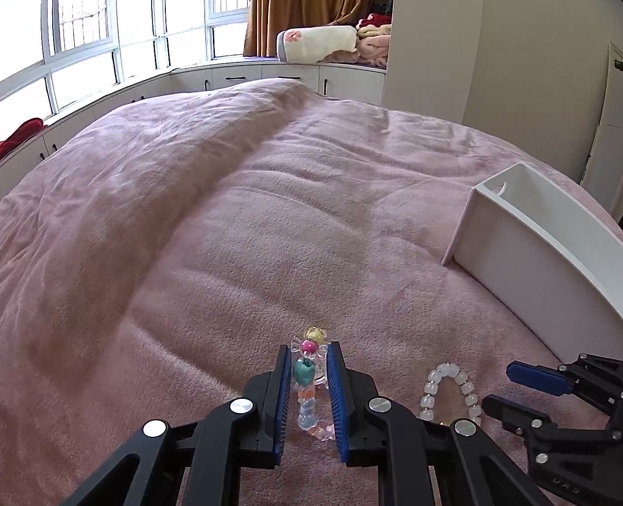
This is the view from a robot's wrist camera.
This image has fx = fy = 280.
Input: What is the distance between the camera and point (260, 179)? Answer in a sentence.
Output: It's roughly 32.6 cm from the lens.
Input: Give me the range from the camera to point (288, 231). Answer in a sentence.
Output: The camera is 26.5 cm from point (288, 231).
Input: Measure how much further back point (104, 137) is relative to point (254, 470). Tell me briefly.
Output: Looks like 43.5 cm.
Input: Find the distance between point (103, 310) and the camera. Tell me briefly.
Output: About 18.7 cm.
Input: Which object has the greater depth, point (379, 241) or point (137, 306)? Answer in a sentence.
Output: Point (379, 241) is further.
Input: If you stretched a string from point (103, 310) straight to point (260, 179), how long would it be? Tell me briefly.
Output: Around 22.4 cm, point to point.
